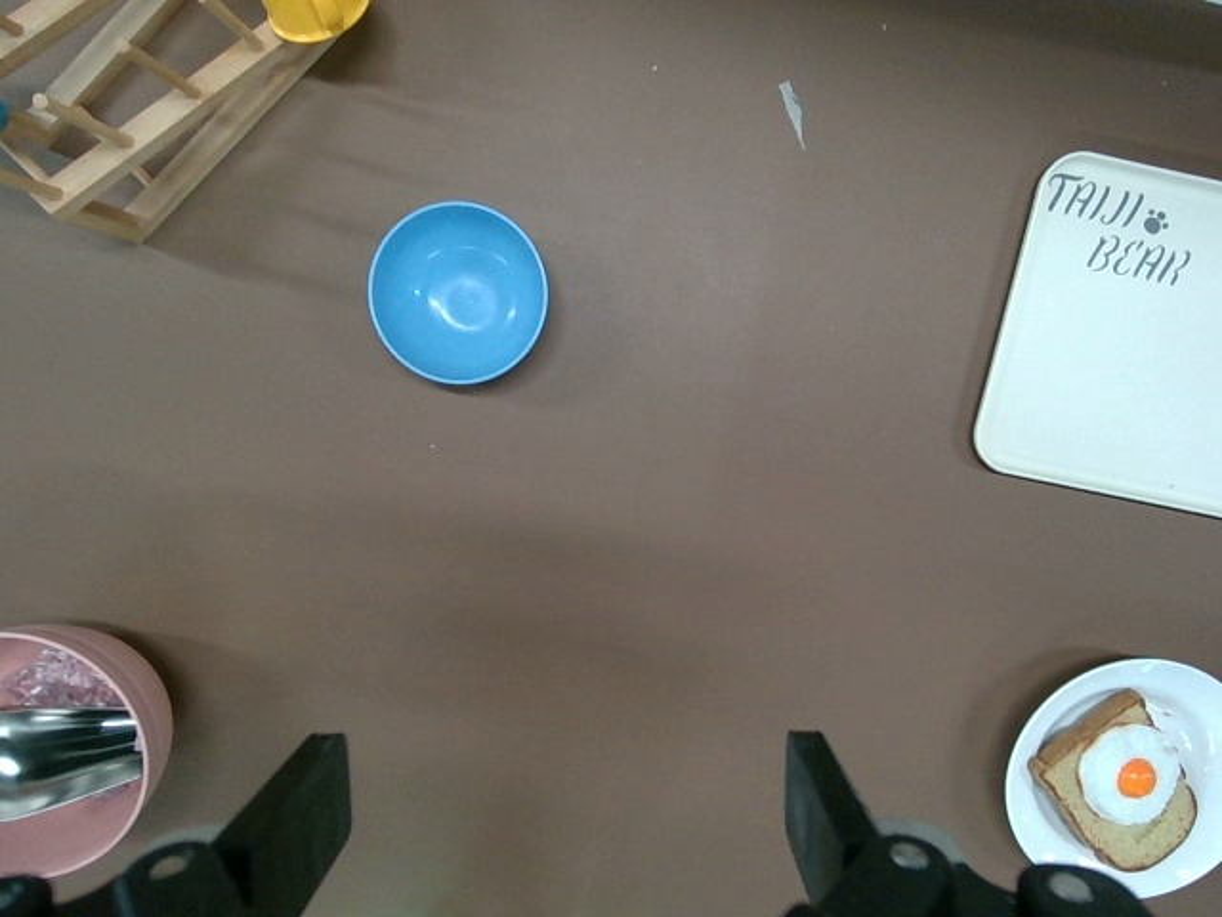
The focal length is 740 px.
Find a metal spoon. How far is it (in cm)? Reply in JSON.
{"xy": [62, 755], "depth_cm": 58.8}
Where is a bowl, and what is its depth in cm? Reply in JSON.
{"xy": [455, 276], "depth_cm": 58.3}
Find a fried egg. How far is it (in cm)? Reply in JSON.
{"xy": [1131, 765], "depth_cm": 62.2}
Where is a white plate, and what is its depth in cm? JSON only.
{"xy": [1180, 696], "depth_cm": 63.1}
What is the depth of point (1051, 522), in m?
0.63
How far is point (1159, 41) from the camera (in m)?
0.58
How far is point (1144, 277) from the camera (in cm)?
60.0
